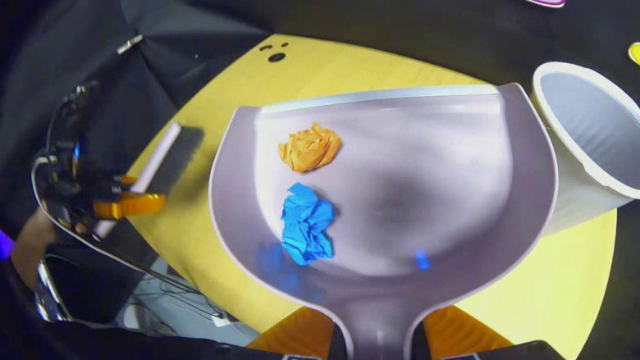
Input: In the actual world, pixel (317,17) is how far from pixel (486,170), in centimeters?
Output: Roughly 66.6 cm in a straight line.
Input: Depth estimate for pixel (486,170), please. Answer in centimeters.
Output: Close to 14.0 cm.
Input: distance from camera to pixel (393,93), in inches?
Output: Close to 6.5 in.
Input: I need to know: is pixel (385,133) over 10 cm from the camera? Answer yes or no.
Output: Yes
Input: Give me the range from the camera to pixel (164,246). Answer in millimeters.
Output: Depth: 444 mm.
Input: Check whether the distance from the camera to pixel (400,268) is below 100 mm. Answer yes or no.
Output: No
